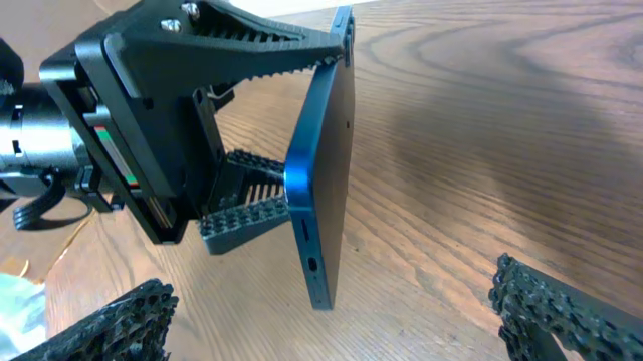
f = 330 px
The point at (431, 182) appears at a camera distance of 29.6 centimetres.
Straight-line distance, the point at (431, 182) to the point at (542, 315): 23.3 centimetres.
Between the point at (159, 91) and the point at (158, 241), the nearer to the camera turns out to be the point at (159, 91).
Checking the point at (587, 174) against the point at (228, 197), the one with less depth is the point at (228, 197).
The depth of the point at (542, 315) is 7.0 centimetres.
